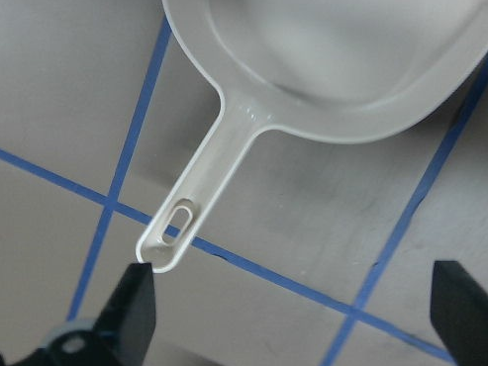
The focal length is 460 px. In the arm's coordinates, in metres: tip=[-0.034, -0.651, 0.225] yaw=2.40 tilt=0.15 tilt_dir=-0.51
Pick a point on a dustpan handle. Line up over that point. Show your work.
Dustpan handle: at (195, 193)
Spot straight below the gripper: (318, 137)
Gap right in the picture ≈ -0.089 m
Gap up in the picture ≈ -0.036 m
Picture right, in the arm's axes = (cos(yaw), sin(yaw)) = (cos(2.40), sin(2.40)) = (-0.737, 0.675)
Picture up, in the arm's axes = (-sin(yaw), cos(yaw)) = (-0.675, -0.737)
Move = gap right * picture right + gap up * picture up = -0.089 * (-0.737, 0.675) + (-0.036) * (-0.675, -0.737) = (0.090, -0.034) m
New position = tip + move = (-0.034, -0.651) + (0.090, -0.034) = (0.056, -0.685) m
Distance to move = sqrt(0.090^2 + (-0.034)^2) = 0.096 m
Lined up to begin with (within 0.02 m)? 0.096 >= 0.02, so no
